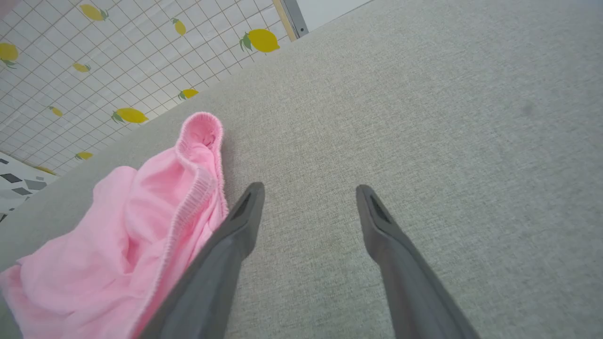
**The surface at 105,137 or the surface at 247,179, farther from camera?**
The surface at 105,137

**Which one's further back, the surface at 372,292 or the surface at 277,159?**
The surface at 277,159

**Let me know the depth of the surface at 215,300. (in cm) Round it.**
6 cm

